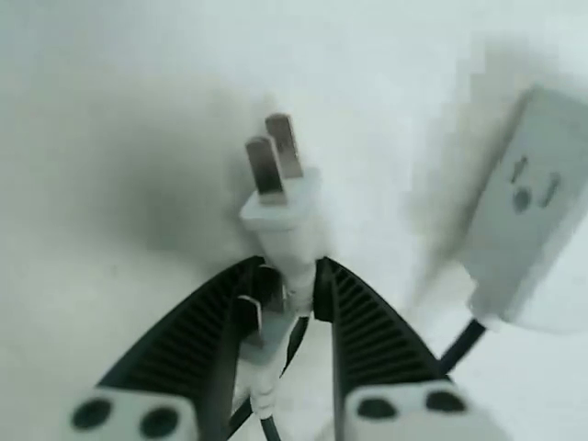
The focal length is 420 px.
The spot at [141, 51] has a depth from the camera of 4.4 in.
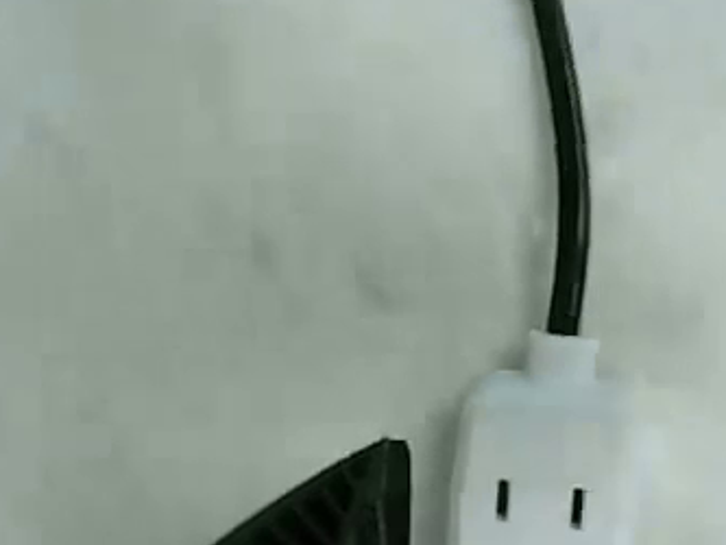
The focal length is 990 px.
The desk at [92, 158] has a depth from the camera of 8.4 in.
